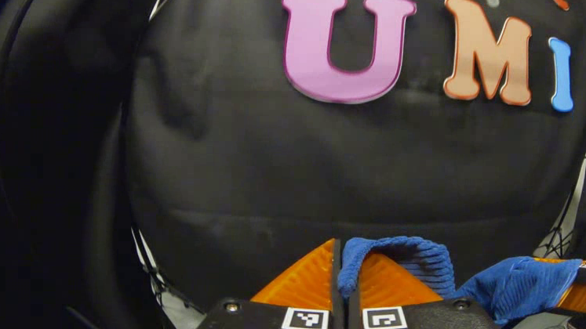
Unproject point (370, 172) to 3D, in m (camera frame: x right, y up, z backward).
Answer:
(0.163, -0.023, -0.513)

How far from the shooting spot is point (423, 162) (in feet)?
1.625

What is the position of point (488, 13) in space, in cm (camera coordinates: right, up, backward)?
(49.0, 43.0, -38.0)

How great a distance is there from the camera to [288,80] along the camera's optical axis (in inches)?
19.26

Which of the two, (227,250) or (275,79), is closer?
(275,79)

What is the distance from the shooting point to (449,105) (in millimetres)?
459

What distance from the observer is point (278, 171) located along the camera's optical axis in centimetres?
51.9

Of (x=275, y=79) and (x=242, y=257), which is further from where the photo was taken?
(x=242, y=257)

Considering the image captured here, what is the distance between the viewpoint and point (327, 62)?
475mm

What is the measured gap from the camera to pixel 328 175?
1.700ft

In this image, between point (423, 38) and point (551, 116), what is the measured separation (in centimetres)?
53.5

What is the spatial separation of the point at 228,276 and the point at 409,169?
1.739 ft

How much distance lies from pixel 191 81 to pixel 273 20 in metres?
0.234

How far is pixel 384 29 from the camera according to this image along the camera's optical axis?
43.8 centimetres

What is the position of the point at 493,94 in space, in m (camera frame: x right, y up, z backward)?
(0.475, 0.176, -0.436)

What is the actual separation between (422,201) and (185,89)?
1.943 ft

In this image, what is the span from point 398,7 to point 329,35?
18.4 cm

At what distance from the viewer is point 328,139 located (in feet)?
1.658

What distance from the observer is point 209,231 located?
1.767 feet

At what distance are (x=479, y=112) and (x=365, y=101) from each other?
286 millimetres

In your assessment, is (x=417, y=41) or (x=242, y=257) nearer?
(x=417, y=41)
